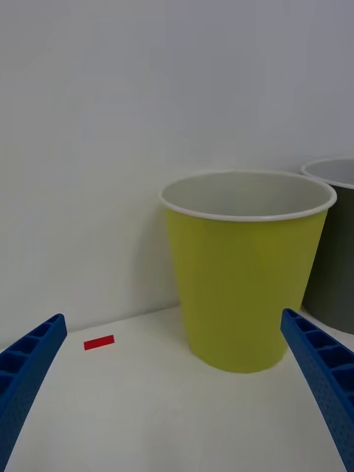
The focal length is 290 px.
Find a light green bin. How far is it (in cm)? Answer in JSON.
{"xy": [244, 287], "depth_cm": 31.5}
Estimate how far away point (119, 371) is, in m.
0.395
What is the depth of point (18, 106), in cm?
33.9
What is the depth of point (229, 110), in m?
0.419
